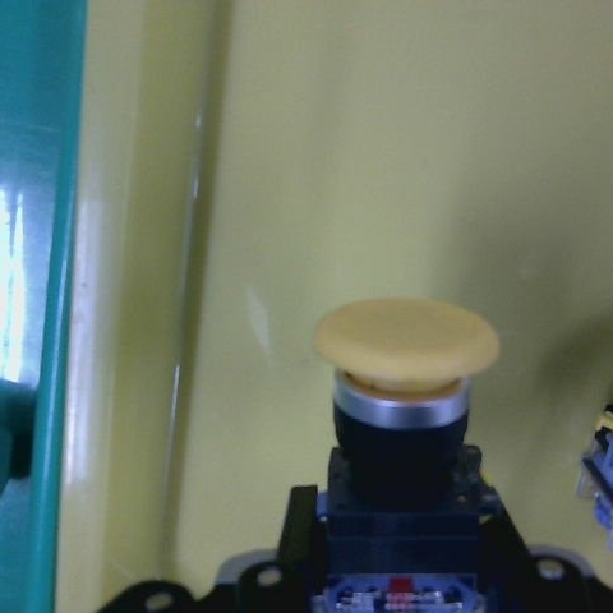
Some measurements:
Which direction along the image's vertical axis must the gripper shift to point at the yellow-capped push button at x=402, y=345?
up
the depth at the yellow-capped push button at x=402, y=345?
13.4 cm
